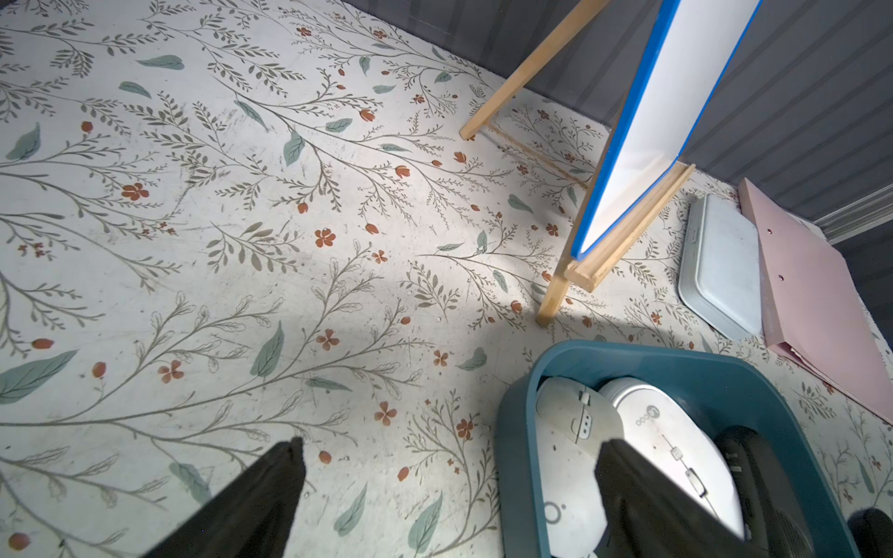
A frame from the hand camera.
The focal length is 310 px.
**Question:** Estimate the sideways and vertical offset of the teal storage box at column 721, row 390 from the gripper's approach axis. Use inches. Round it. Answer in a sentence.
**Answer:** To center the teal storage box at column 721, row 390 on the tool axis, the gripper moves 9 in to the right and 5 in down.

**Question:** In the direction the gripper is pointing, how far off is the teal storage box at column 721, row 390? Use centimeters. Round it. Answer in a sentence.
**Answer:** Along the tool axis, the teal storage box at column 721, row 390 sits beyond the tool tip by 14 cm.

